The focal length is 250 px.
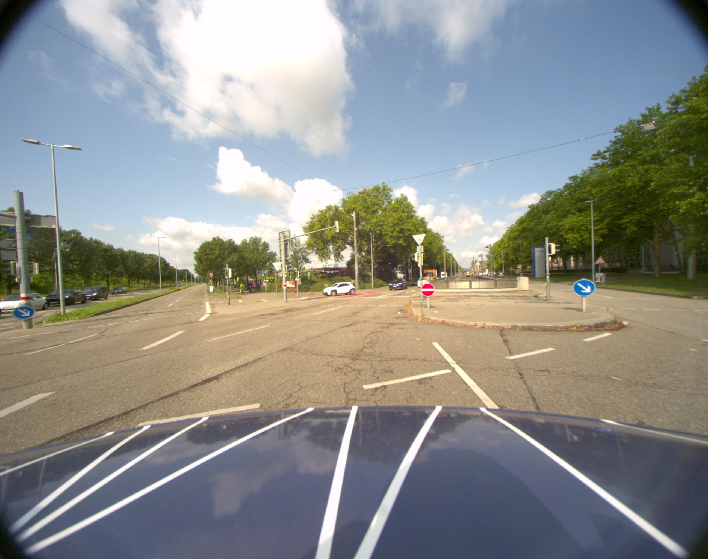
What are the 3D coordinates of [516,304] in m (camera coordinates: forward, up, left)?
(14.04, -1.26, -9.11)

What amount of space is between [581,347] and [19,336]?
20236 millimetres

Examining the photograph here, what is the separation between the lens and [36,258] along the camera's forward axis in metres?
36.5

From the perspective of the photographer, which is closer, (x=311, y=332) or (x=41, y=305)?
(x=311, y=332)

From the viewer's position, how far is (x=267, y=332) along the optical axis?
9198 millimetres

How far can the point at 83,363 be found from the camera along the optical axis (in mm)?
6254

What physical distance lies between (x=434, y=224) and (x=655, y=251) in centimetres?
4638

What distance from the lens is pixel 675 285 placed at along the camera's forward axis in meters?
20.7

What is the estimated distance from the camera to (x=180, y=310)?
61.1 ft

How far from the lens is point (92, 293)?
30412mm

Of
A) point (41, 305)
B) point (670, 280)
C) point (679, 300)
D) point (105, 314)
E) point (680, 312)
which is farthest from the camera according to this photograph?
point (670, 280)

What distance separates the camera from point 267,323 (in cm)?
1131

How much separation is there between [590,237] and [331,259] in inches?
1225

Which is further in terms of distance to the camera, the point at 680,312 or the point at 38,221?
the point at 38,221

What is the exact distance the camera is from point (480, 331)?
774 centimetres

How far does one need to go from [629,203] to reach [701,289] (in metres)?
11.8

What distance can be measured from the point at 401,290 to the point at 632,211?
24.2 m

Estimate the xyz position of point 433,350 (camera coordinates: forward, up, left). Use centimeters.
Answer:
(652, -178, -204)

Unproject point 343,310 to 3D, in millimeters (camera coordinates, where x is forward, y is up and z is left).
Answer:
(14458, -1647, 697)

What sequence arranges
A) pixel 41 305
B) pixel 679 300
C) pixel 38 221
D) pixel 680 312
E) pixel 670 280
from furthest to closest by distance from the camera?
pixel 670 280
pixel 41 305
pixel 679 300
pixel 38 221
pixel 680 312

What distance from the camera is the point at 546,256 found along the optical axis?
45.3m

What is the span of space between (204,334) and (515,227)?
91378mm

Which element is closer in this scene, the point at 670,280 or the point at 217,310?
the point at 217,310
